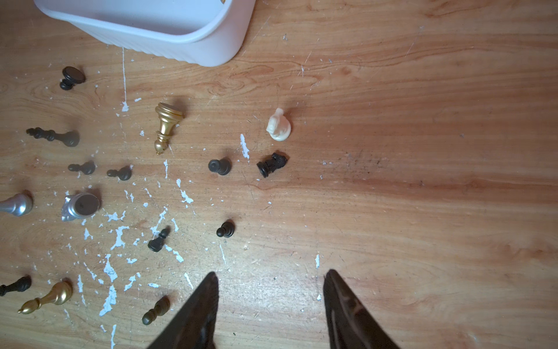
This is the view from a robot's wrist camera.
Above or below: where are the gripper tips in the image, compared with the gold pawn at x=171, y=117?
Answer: Below
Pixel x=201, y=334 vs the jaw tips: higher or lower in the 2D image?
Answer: Lower
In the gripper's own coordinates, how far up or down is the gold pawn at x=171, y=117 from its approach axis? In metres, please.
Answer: 0.039 metres up
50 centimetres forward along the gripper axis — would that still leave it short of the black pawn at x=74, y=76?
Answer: Nope
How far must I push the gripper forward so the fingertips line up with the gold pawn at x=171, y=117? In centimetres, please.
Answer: 15.9 centimetres
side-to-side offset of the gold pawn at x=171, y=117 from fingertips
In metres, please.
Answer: 0.116 metres to the left
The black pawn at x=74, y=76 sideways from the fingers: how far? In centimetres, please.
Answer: 26.8 centimetres to the left
